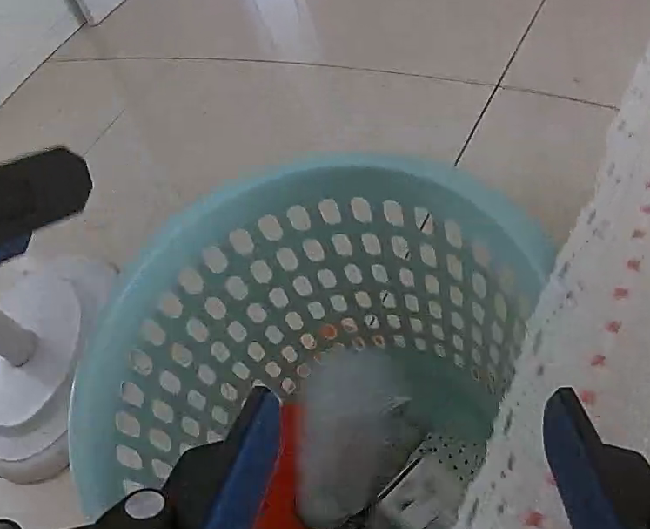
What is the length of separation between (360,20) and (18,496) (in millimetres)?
1075

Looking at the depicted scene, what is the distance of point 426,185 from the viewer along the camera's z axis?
0.284 m

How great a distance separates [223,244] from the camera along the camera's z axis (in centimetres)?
33.8

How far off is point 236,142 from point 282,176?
2.097ft

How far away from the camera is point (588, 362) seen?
0.140 m

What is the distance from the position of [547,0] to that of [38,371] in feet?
3.663

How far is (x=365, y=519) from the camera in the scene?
344 millimetres

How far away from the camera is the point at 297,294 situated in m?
0.384

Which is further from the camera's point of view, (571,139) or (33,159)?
(571,139)

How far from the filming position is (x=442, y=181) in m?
0.277

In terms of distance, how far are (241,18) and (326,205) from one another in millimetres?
1091

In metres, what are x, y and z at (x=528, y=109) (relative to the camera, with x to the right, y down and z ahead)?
(0.303, -0.238, 0.752)

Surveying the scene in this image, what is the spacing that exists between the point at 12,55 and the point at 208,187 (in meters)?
1.201

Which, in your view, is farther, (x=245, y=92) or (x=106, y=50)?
(x=106, y=50)

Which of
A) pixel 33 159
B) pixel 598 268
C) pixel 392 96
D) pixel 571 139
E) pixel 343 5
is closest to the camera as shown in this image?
pixel 33 159

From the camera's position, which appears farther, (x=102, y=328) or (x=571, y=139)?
(x=571, y=139)

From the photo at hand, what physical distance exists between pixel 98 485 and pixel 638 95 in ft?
1.087

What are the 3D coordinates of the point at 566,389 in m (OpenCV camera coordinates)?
(0.051, 0.027, 0.104)

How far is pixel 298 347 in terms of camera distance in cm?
41.3

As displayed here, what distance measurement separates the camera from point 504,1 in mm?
952

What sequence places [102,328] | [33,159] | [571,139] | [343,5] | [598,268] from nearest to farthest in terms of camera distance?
[33,159] → [598,268] → [102,328] → [571,139] → [343,5]

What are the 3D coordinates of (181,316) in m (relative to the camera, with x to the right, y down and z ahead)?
(-0.093, 0.033, 0.337)

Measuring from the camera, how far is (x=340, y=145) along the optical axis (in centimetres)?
83.1
